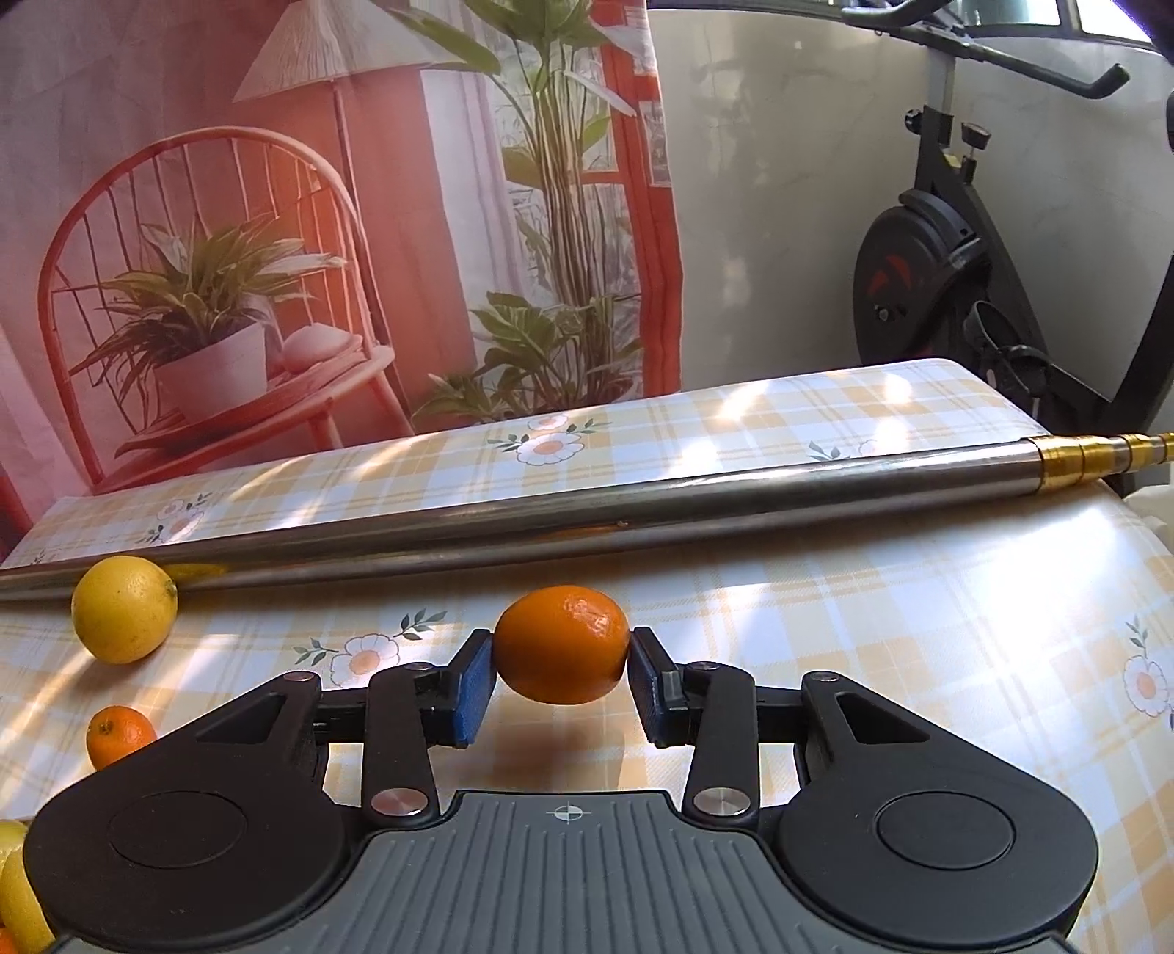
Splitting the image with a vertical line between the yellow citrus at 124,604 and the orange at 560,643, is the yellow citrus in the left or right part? Left
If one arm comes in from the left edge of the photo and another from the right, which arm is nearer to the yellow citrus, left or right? Left
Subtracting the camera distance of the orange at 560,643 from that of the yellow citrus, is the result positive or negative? Positive
